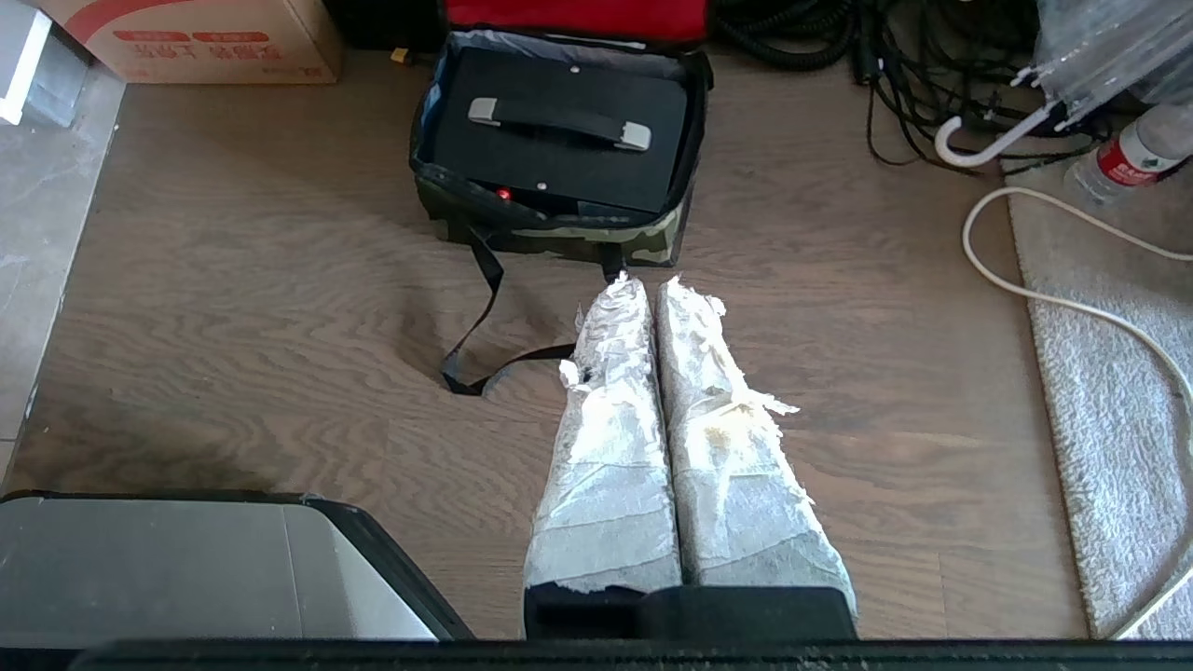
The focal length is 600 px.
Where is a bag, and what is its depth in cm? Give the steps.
Position in the image: (556, 133)
Endpoints: (419, 197), (691, 197)
Size in pixels = 691 − 419 = 272 px
Actual size ≈ 28.7 cm
Distance from the camera = focal length × actual size ÷ size in pixels = 600 × 28.7 ÷ 272 = 63.3 cm
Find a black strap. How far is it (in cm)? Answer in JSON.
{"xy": [610, 250], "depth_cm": 63.0}
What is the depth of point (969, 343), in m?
0.71
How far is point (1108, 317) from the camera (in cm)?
71.4
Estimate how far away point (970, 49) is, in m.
0.82
